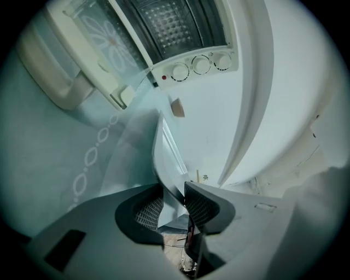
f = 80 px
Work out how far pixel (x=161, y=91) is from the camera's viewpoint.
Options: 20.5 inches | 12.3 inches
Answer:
12.3 inches
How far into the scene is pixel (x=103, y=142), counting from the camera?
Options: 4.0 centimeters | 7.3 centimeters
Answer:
7.3 centimeters
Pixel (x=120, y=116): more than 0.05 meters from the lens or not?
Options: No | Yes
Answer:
Yes
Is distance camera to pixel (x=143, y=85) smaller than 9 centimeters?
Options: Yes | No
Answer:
No
